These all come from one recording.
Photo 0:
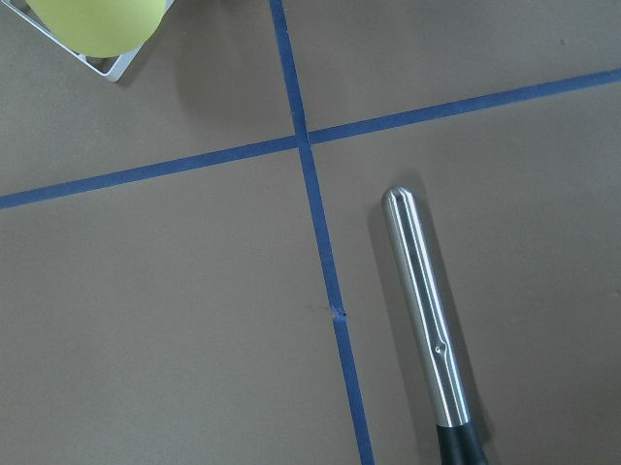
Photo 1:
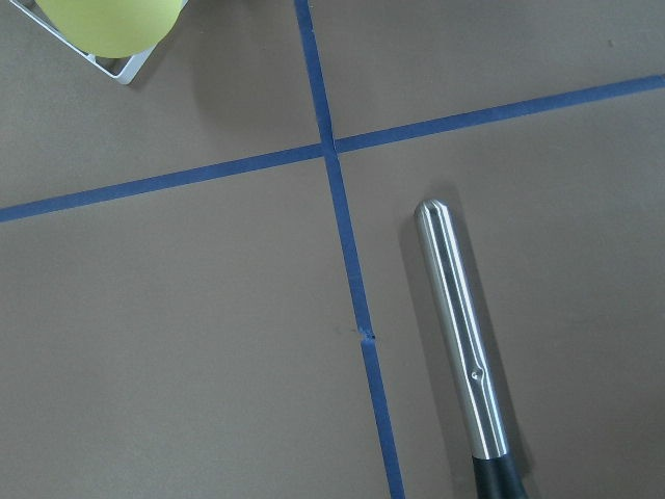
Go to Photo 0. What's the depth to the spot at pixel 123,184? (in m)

0.353

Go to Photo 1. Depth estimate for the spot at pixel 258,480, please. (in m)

0.344

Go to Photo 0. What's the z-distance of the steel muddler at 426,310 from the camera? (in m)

0.325

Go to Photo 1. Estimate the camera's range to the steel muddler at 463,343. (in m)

0.323

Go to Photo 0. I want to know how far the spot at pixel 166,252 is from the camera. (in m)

0.350

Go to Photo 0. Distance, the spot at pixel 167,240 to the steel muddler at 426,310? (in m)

0.202

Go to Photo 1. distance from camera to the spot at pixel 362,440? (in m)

0.341

